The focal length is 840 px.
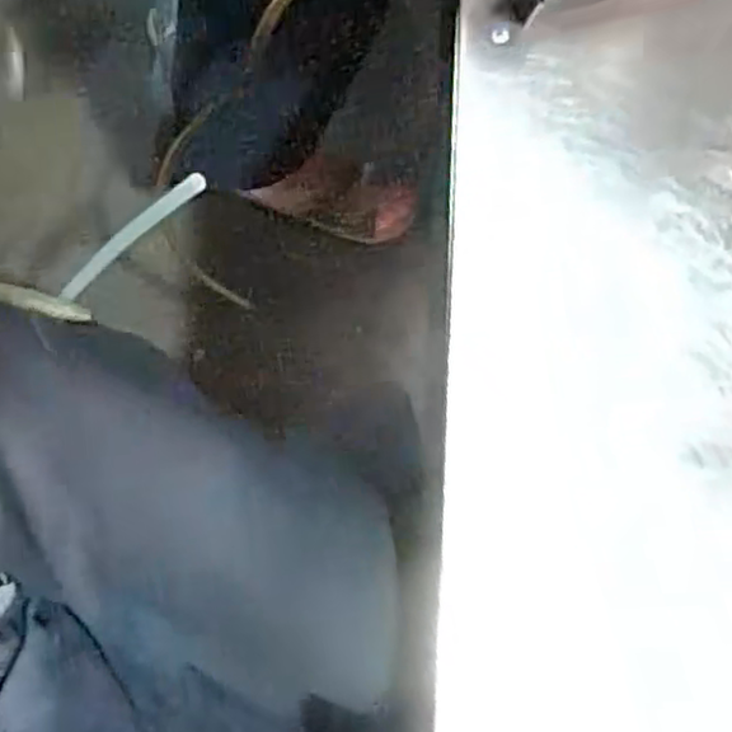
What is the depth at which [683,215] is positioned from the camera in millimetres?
464

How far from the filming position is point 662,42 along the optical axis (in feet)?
1.55

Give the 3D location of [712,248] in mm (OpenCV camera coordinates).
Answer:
(172, -62, 464)

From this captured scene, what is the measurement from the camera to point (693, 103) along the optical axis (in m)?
0.47

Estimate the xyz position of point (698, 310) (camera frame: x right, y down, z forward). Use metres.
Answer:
(0.163, -0.030, 0.460)

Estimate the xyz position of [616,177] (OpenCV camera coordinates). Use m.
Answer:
(0.126, -0.100, 0.463)

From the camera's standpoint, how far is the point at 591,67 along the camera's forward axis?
46.7cm

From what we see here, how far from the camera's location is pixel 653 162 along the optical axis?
46.5 centimetres

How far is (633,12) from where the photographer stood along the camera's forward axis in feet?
1.55

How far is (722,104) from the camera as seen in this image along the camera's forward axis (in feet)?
1.56

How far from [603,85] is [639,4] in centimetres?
5.2

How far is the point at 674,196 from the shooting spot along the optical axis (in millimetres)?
465

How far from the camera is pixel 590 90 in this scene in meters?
0.47
